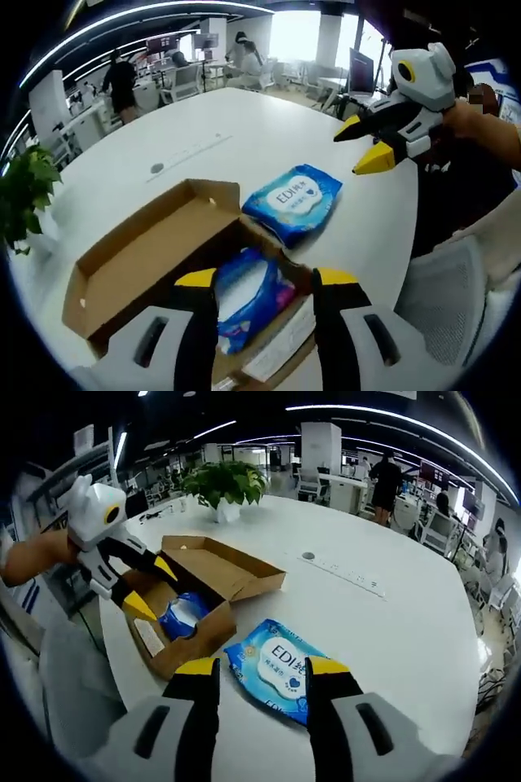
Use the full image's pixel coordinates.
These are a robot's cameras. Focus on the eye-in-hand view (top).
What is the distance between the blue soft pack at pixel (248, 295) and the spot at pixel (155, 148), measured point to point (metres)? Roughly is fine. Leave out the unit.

0.51

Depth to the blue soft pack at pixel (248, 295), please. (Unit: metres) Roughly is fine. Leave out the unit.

0.17

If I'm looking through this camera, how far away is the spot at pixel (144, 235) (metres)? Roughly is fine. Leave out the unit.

0.24

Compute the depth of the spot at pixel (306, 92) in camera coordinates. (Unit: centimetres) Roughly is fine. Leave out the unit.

229

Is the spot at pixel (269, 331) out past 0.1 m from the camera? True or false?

true

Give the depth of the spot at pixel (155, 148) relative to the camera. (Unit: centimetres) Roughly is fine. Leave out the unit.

46

